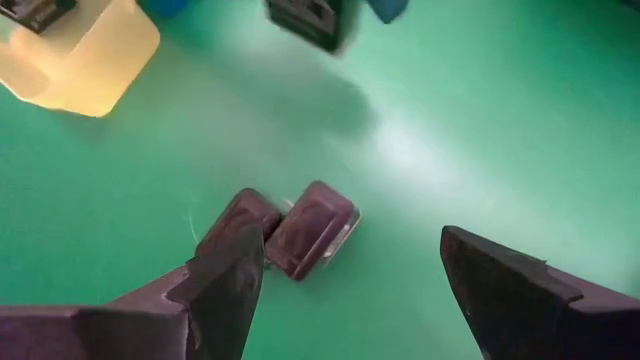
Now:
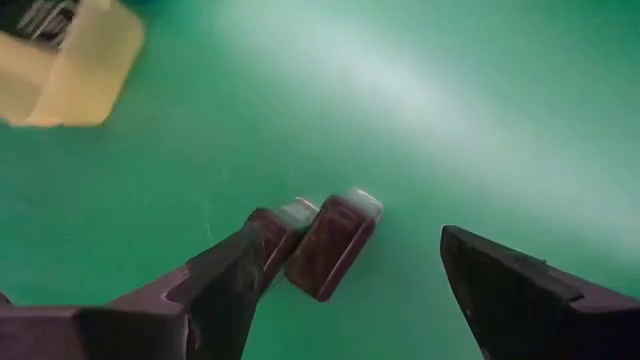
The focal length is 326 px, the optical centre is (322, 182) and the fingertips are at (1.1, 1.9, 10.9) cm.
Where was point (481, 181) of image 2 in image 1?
[453, 192]
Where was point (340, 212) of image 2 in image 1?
[321, 196]
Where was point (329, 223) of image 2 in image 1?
[310, 205]
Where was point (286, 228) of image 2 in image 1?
[269, 208]
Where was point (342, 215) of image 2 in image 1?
[323, 198]
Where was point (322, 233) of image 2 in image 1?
[303, 215]
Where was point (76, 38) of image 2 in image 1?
[96, 33]
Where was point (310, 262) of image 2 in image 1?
[289, 241]
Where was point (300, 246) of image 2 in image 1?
[281, 225]
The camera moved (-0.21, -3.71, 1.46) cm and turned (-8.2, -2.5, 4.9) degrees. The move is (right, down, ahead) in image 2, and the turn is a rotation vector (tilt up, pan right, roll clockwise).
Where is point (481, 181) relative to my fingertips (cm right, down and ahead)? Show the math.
Same point in image 1: (453, 192)
Lens distortion: small
Corrected for the turn = (453, 192) rotated by (8.2, 2.5, -4.9) degrees = (469, 133)
Parallax in y = 133 - 181 = -48 px
Pixels from centre = 133 - 182 = -49 px
Depth = (focal length * move down - pixels from centre * move ahead) / parallax = (326 * (-3.71) - (-49) * 1.46) / (-48) = (-1209.46 - (-71.54)) / (-48) = -1137.92 / (-48) = 23.7 cm
Right of the camera = (x - centre x) * depth / focal length = (481 - 322) * 23.7 / 326 = 11.6 cm
Down from the camera = (y - centre y) * depth / focal length = (181 - 182) * 23.7 / 326 = -0.1 cm
From the fingertips = (right, down, depth) - fingertips = (11.6, -0.1, 23.7) - (1.1, 1.9, 10.9) = (10.5, -2.0, 12.8) cm
Between the fingers? no
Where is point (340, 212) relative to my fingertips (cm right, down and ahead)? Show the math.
Same point in image 1: (321, 196)
Lens distortion: small
Corrected for the turn = (321, 196) rotated by (8.2, 2.5, -4.9) degrees = (334, 149)
Parallax in y = 149 - 212 = -63 px
Pixels from centre = 149 - 182 = -33 px
Depth = (focal length * move down - pixels from centre * move ahead) / parallax = (326 * (-3.71) - (-33) * 1.46) / (-63) = (-1209.46 - (-48.18)) / (-63) = -1161.28 / (-63) = 18.4 cm
Right of the camera = (x - centre x) * depth / focal length = (340 - 322) * 18.4 / 326 = 1.0 cm
Down from the camera = (y - centre y) * depth / focal length = (212 - 182) * 18.4 / 326 = 1.7 cm
From the fingertips = (right, down, depth) - fingertips = (1.0, 1.7, 18.4) - (1.1, 1.9, 10.9) = (-0.1, -0.2, 7.5) cm
Between the fingers? no
